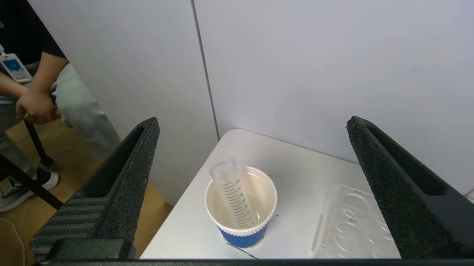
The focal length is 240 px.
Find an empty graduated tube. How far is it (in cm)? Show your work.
Location: (233, 192)
Edges: (221, 198), (244, 191)
Size in the image = √((244 - 221)² + (198 - 191)²) = 24 px
Physical size ≈ 2.9 cm
Depth = focal length × physical size / size in the image = 240 × 2.9 / 24 = 29.0 cm
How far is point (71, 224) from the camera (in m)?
0.064
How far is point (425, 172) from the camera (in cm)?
8.2
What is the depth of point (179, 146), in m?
0.663
